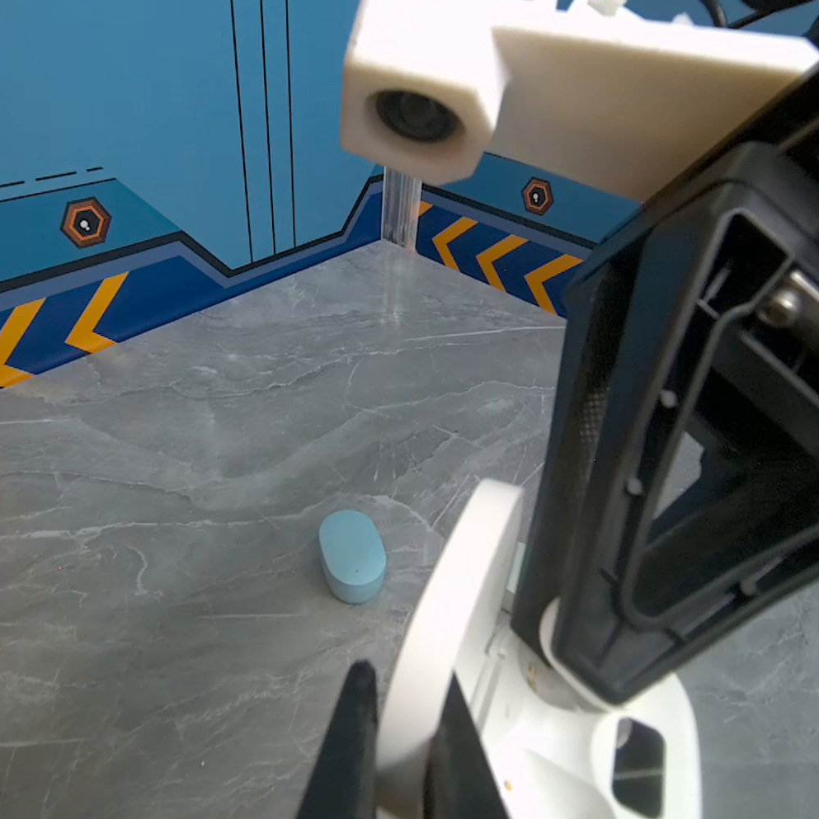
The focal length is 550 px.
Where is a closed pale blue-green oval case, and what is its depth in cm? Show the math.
Pixel: (353, 556)
Endpoints: (321, 561), (385, 551)
Apparent span = √((385 − 321)² + (561 − 551)²) = 65 px
Physical span ≈ 4.2 cm
Depth = focal length × physical span ÷ apparent span = 550 × 4.2 ÷ 65 = 35.5 cm
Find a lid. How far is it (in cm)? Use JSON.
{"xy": [456, 601], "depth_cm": 8.6}
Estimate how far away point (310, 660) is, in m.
0.33
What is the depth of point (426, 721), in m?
0.08
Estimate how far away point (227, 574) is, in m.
0.37
